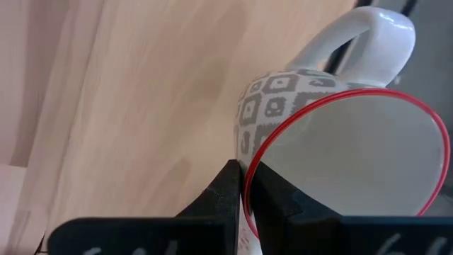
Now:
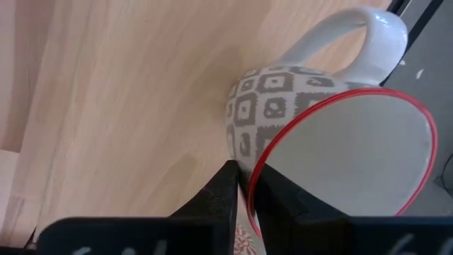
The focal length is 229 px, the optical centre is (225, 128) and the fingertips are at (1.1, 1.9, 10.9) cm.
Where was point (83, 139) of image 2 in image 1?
[89, 148]
